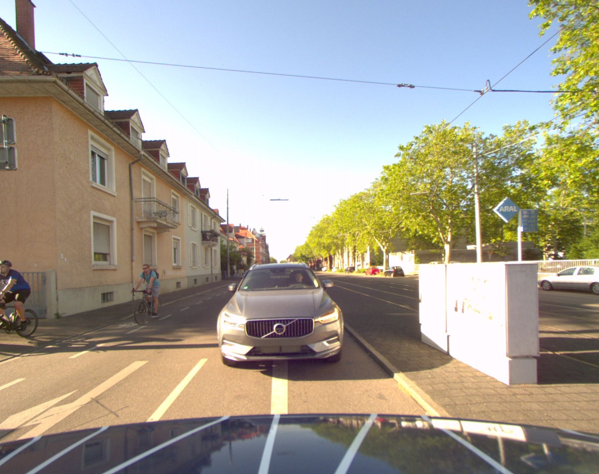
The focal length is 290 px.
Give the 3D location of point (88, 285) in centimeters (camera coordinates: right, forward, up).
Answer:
(-803, 1006, -182)

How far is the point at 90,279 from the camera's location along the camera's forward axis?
1025cm

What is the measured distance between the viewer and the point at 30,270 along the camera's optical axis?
8509 millimetres

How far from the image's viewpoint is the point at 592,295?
1520 cm

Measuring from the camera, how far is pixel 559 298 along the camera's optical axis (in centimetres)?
1374

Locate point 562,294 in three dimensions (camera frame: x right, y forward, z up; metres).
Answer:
(13.78, 16.05, -3.14)

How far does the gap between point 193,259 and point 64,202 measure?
14.5 metres

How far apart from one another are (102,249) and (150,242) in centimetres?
450

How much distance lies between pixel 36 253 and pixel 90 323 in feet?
9.37

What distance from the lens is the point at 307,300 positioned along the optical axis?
4.77m

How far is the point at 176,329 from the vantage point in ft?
25.5

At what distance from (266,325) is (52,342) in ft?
21.3

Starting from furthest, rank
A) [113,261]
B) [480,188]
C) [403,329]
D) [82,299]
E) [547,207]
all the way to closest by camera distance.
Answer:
[547,207] > [480,188] > [113,261] > [82,299] > [403,329]

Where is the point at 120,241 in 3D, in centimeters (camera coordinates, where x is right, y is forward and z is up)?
(-821, 1247, -20)

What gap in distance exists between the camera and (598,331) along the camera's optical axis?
654 cm

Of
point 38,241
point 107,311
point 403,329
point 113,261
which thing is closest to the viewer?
point 403,329

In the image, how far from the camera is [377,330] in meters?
6.88

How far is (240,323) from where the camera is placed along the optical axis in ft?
12.5

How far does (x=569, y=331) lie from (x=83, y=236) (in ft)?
47.6

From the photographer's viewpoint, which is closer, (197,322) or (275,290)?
(275,290)

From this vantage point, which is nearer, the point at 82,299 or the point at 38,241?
the point at 38,241

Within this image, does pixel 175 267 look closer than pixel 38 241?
No

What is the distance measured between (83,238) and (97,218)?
46.7 inches
